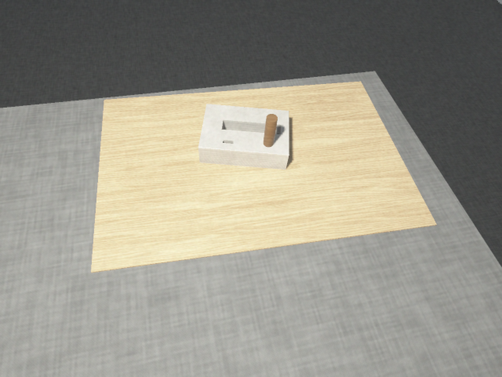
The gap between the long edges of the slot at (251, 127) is 2.1 cm.
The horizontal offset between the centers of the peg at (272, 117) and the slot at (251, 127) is 4.2 cm.
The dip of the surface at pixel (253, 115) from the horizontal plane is 0°.
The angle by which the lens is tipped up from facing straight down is 35°.
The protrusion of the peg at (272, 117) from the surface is 5.4 cm.
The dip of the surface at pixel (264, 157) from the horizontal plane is 90°.
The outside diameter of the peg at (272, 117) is 1.7 cm.
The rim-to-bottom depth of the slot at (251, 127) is 2.2 cm.
